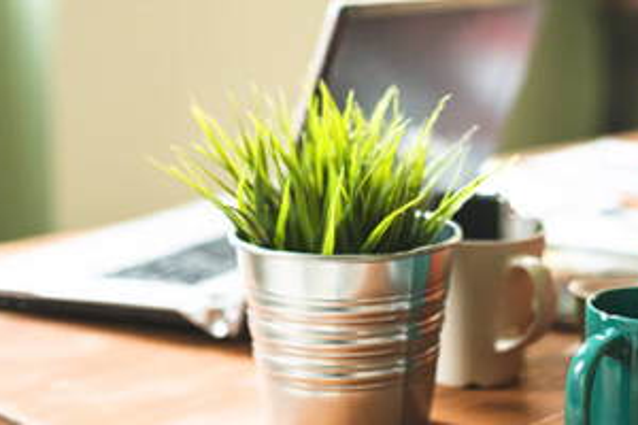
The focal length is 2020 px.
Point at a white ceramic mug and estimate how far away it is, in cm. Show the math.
Position in the image: (496, 309)
Endpoints: (466, 387), (526, 226)
Size in the image = √((526 - 466)² + (387 - 226)²) = 172 px
Physical size ≈ 10.6 cm
Distance from the camera = focal length · physical size / size in the image = 2020 · 10.6 / 172 = 124.5 cm
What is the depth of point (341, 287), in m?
1.11
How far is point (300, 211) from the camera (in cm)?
112.7
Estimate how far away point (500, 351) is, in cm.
123.9
